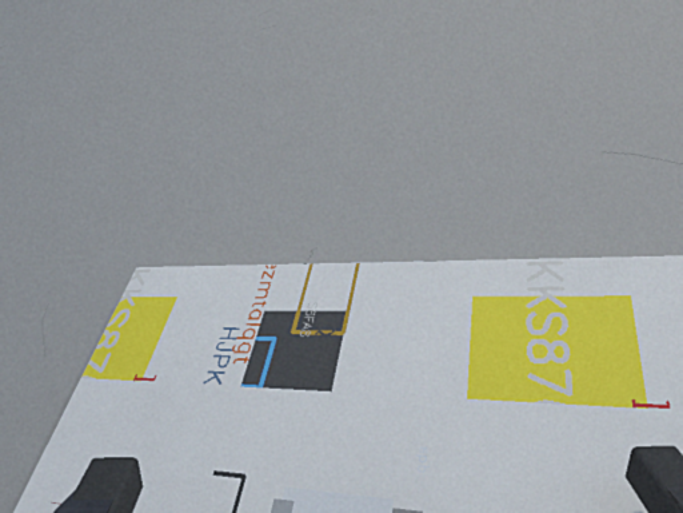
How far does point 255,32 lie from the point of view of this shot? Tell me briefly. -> Around 0.339 metres.
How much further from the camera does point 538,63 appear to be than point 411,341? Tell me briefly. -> It's 0.085 metres farther away.
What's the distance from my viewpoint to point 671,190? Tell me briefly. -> The camera is 0.187 metres from point 671,190.
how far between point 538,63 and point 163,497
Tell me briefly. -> Looks like 0.221 metres.
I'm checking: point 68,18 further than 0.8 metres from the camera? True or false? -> False.
